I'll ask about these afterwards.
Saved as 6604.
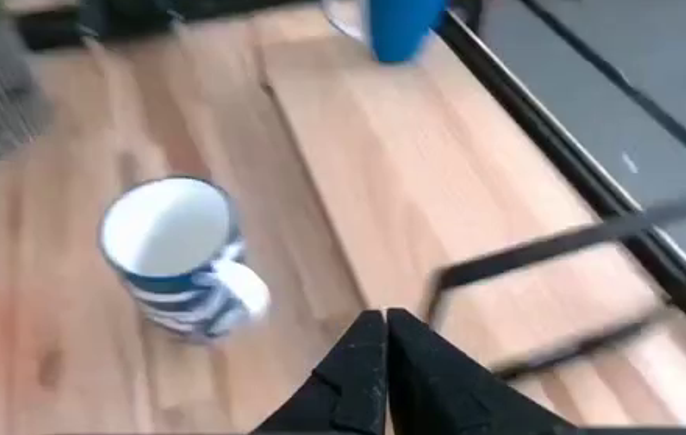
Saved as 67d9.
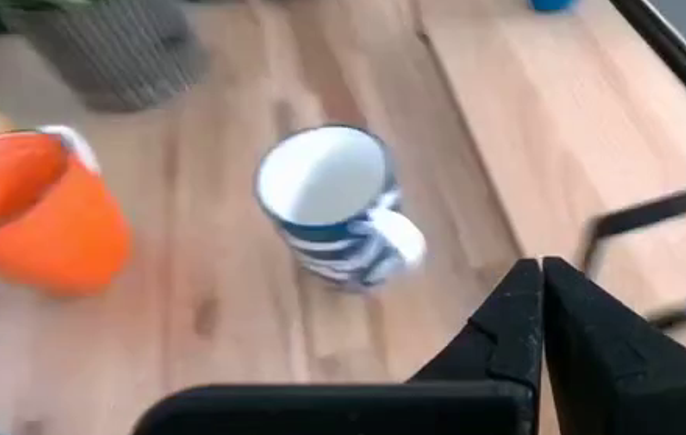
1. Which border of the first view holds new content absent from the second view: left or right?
right
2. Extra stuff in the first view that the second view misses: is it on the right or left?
right
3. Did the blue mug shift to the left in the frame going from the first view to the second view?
no
